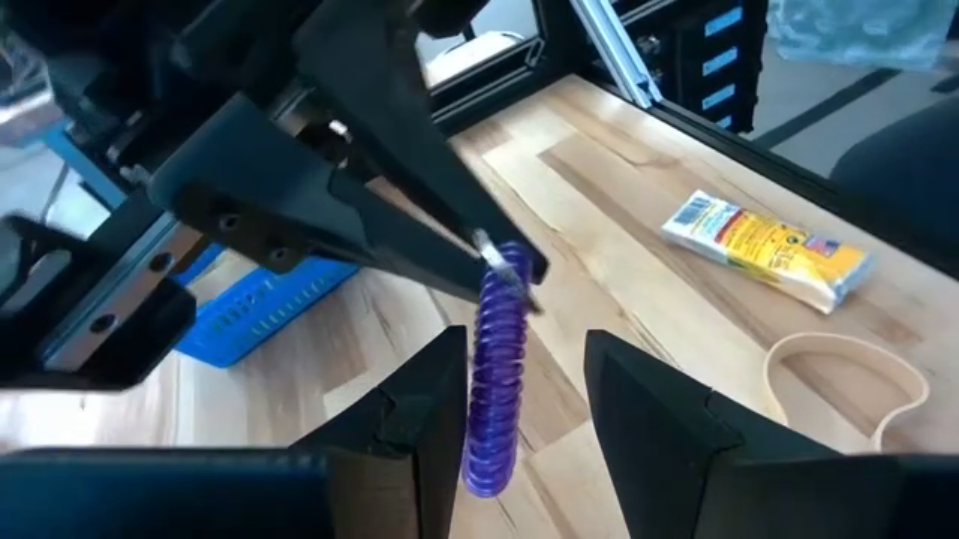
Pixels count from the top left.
Guess how far the small packet at <794, 259> is from the lens. I need it in cm. No need to be exact. Number only.
24
How wide does the hand have to open to take the small packet at <794, 259> in cm? No need to be exact. Number only.
3
At what distance from the camera does the blue basket at <267, 298> appear in cm? No need to be exact. Number only.
32
